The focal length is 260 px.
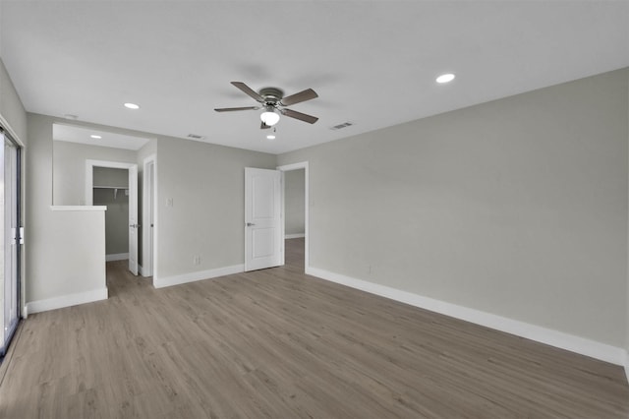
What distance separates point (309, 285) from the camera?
173 inches

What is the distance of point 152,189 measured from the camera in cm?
477

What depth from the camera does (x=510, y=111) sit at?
275 cm

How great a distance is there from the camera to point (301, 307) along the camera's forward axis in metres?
3.47

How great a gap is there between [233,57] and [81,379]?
2754 millimetres

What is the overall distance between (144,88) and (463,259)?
3879 millimetres

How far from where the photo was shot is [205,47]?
6.29 feet

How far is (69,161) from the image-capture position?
16.5 ft

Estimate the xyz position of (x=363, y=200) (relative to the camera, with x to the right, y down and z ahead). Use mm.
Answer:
(778, -149, 4199)

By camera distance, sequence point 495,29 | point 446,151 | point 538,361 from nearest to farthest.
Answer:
point 495,29
point 538,361
point 446,151

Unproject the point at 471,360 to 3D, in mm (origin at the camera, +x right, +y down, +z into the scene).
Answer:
(1362, 1311, 2283)

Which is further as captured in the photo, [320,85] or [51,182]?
[51,182]

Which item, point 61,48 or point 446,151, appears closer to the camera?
point 61,48

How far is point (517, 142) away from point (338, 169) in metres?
2.52

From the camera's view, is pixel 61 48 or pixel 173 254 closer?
pixel 61 48

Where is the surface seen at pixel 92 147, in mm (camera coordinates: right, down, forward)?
(-4373, -1231, 5184)

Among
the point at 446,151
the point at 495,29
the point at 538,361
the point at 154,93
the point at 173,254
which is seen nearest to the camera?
the point at 495,29

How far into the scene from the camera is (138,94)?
2.72 m

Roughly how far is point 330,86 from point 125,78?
6.12 ft

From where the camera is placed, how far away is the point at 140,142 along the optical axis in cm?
476

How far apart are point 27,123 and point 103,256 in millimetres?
1858

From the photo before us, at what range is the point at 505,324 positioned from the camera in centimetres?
279

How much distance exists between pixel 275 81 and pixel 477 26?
1.57m
